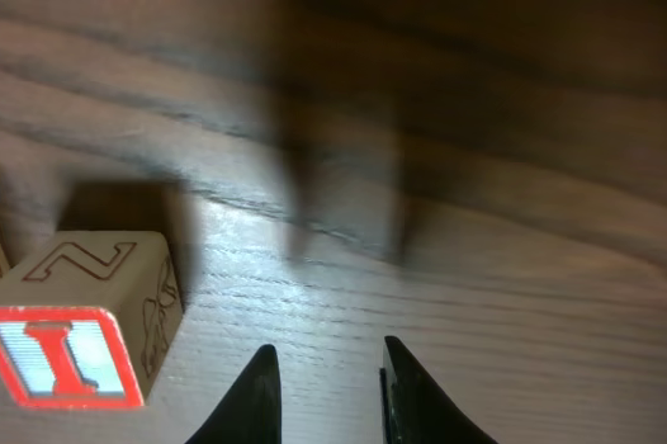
horizontal and vertical fingertip correction for the block at (76, 319):
48 mm to the left, 21 mm up
depth to the block at (76, 319):
81 mm
